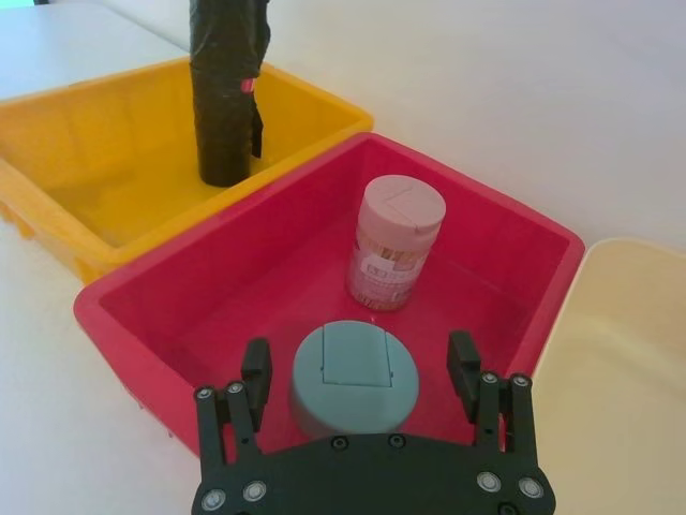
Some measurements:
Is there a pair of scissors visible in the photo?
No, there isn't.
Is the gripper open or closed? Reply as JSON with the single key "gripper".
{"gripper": "open"}
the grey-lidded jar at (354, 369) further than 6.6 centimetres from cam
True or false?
true
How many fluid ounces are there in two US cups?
Two US cups contain 16 US fluid ounces.
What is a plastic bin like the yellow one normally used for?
Storing or sorting items
